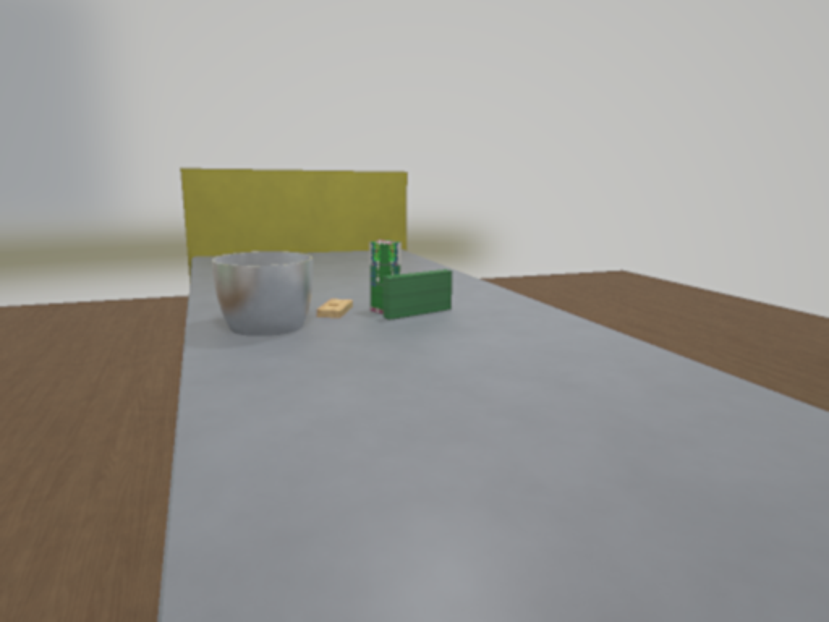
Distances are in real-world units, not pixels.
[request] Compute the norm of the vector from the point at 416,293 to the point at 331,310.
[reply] 12 centimetres.
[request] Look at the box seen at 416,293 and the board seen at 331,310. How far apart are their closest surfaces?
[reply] 6 centimetres.
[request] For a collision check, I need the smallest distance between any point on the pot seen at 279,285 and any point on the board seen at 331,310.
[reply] 2 centimetres.
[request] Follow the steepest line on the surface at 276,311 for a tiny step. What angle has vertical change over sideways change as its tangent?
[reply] 77 degrees.
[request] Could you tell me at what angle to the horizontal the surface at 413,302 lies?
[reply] 90 degrees.
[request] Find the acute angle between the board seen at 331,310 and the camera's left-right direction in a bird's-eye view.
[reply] 82 degrees.
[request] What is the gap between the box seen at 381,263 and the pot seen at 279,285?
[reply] 9 centimetres.
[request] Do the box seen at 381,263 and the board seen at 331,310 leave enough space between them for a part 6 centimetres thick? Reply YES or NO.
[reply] NO.
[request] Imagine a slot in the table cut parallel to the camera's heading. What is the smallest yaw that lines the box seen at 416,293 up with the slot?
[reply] 53 degrees.
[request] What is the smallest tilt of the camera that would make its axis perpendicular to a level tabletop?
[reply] 76 degrees.
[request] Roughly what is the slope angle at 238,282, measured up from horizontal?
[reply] 88 degrees.
